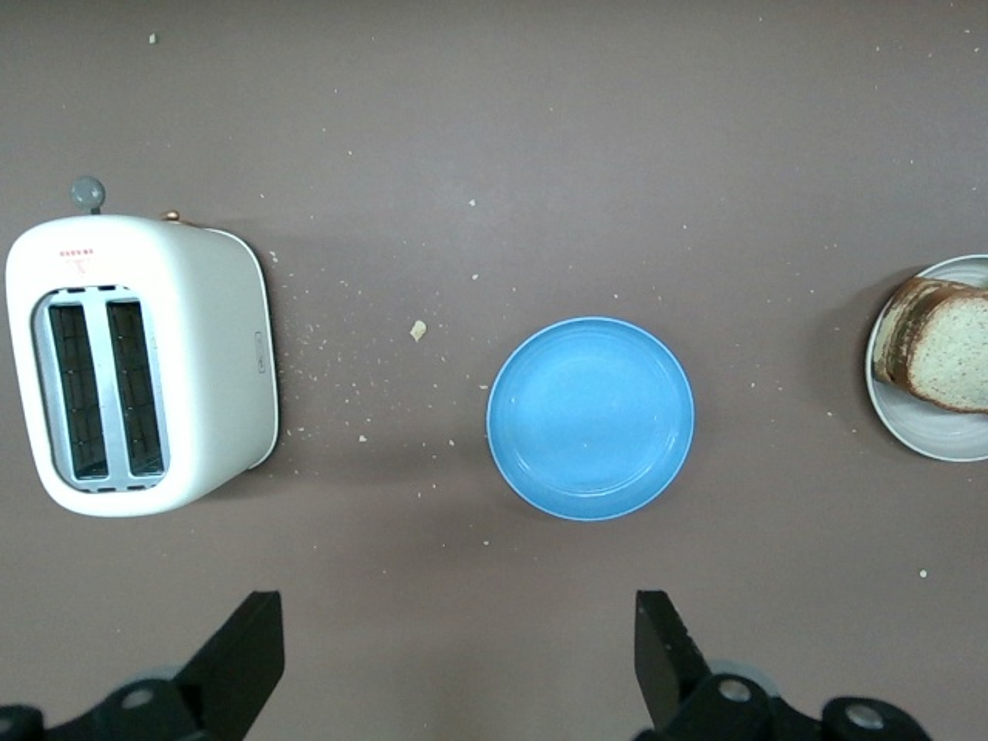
<question>Would the hand remain short of the white toaster at (142,324) following a 60 centimetres forward move along its axis?</question>
<answer>No.</answer>
<question>Looking through the wrist camera, do I go up or down to face the white toaster at (142,324) head-on?</question>
<answer>Up.</answer>
<question>How far do I need to slide sideways to line up with the white toaster at (142,324)? I need it in centimetres.</question>
<answer>25.4 centimetres to the left.</answer>
